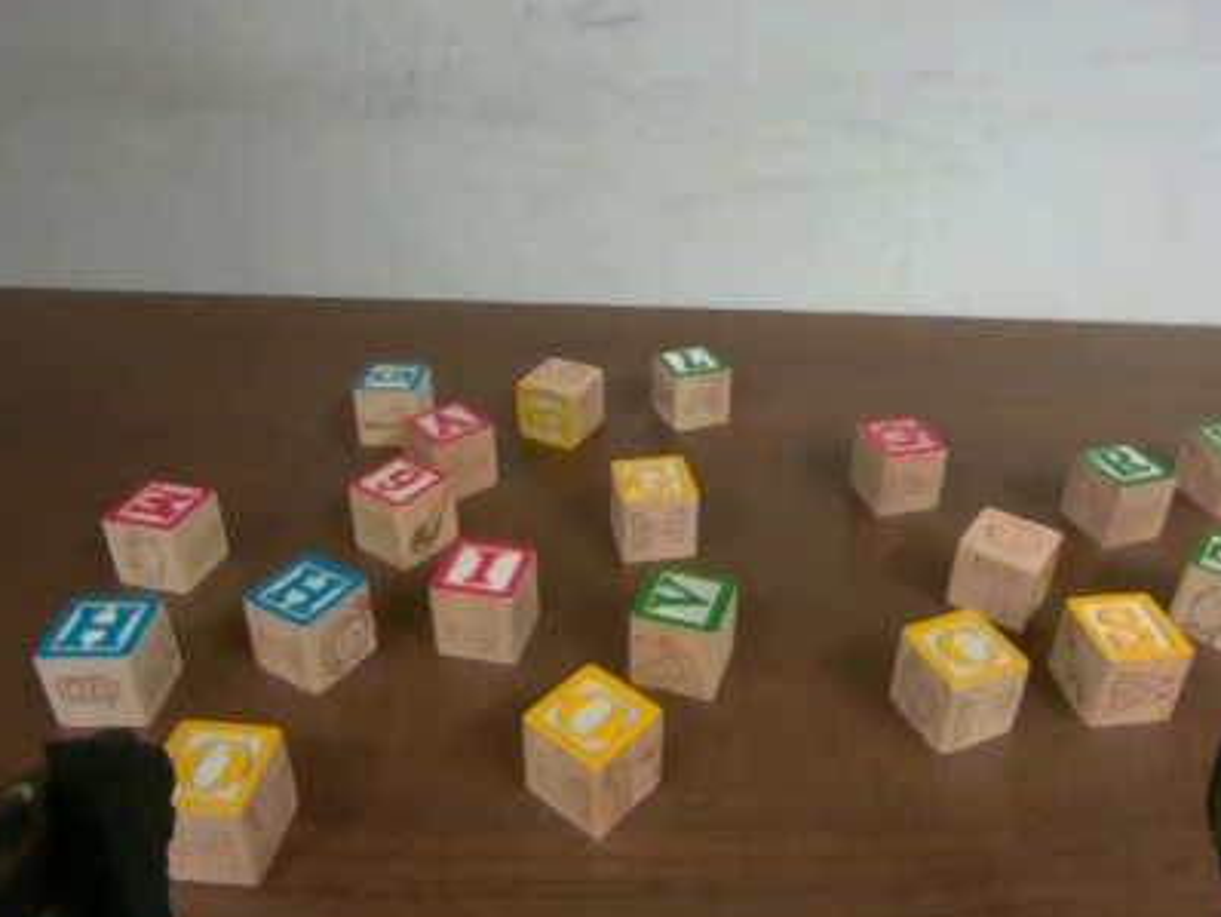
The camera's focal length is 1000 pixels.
1. Along the image's horizontal, which way should someone push the leaf-picture cube at (111, 657) to move it toward the yellow-faced cube at (1121, 660), left or right?
Right
2. If the arm must grab whichever item is horizontally nearer the right edge of the image, which does it take, the yellow-faced cube at (1121, 660) or the leaf-picture cube at (111, 657)?
The yellow-faced cube
